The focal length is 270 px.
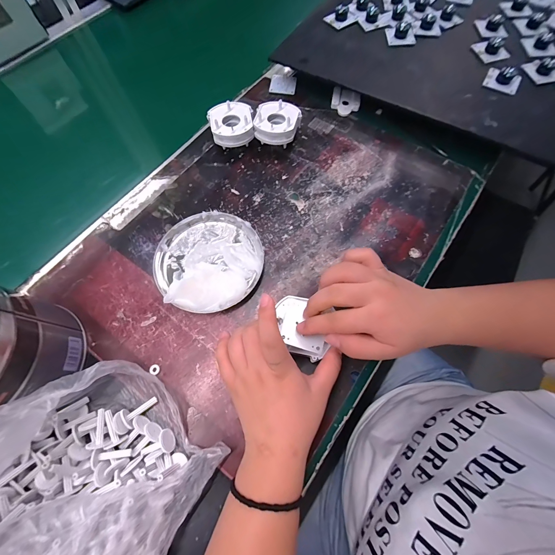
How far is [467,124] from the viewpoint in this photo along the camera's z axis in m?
0.363

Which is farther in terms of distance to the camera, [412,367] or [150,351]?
[412,367]

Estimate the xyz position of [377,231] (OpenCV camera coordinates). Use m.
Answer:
(0.128, -0.059, 0.345)

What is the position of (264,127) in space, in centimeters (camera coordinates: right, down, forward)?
(-1.7, -20.4, 36.7)

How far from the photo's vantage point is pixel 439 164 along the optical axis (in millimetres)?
387

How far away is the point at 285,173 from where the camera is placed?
38.4cm

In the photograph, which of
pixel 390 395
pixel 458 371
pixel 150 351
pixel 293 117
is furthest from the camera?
pixel 458 371

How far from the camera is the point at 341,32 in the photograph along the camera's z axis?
0.440 metres

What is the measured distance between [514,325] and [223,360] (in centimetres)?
28.1

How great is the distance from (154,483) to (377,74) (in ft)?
1.861

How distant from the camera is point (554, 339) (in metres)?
0.249

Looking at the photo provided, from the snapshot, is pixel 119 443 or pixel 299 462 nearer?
pixel 299 462

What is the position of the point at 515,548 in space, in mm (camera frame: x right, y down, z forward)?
(142, 162, 161)

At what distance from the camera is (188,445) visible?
25.9cm

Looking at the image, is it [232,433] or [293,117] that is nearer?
[232,433]

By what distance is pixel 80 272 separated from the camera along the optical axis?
0.332 metres

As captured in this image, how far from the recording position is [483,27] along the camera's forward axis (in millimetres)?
441

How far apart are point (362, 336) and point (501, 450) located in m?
0.128

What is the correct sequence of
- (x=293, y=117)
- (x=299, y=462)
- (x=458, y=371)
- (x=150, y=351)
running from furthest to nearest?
(x=458, y=371) → (x=293, y=117) → (x=150, y=351) → (x=299, y=462)

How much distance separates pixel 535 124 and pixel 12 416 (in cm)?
63.7

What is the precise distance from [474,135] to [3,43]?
2.572 feet

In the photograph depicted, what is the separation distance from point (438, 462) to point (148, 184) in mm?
453

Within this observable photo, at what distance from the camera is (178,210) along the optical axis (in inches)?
14.34
